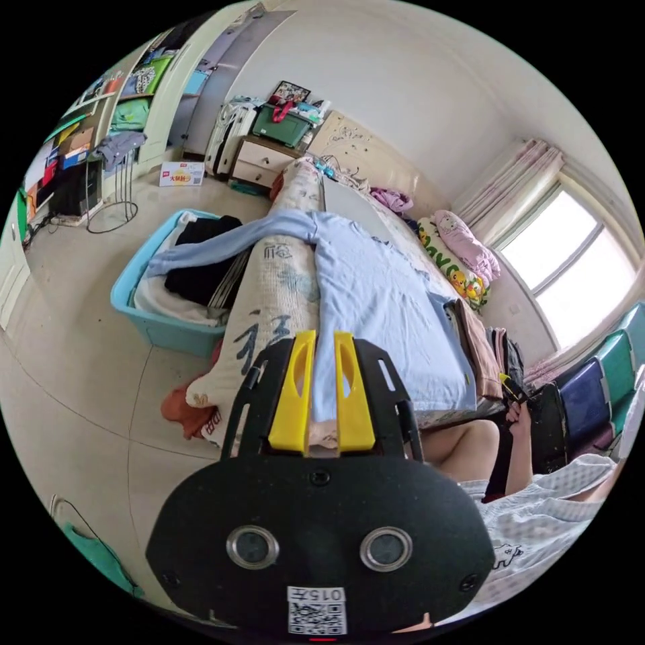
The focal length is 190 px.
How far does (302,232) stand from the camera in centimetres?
46.4

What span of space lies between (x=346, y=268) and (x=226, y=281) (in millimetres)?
375

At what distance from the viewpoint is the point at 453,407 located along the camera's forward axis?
0.45m

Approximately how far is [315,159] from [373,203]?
0.69m

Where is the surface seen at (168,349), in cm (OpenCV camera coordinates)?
(-58.8, 8.0, 56.2)

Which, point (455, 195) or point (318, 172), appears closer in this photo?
point (318, 172)

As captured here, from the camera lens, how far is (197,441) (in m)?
0.47

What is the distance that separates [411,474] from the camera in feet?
0.14

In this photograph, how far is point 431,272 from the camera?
107.3 cm

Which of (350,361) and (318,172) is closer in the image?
(350,361)

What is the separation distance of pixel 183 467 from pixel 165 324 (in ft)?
1.52

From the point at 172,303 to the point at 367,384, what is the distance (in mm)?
576

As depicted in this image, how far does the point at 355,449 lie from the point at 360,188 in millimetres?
2050

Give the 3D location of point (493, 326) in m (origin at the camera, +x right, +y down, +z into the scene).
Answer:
(1.658, -0.014, 1.410)

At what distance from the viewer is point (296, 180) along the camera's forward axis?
835 millimetres

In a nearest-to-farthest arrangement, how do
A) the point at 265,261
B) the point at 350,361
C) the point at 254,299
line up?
the point at 350,361 < the point at 254,299 < the point at 265,261

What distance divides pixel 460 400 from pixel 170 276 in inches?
37.38

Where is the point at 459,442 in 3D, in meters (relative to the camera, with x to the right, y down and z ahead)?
(0.493, 0.419, 0.510)

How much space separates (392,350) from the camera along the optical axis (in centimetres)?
36.3

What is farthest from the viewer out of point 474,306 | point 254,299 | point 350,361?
point 474,306

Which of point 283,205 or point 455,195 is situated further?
point 455,195

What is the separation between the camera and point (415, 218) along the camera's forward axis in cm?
200.9

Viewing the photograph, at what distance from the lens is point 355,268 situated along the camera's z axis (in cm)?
48.1
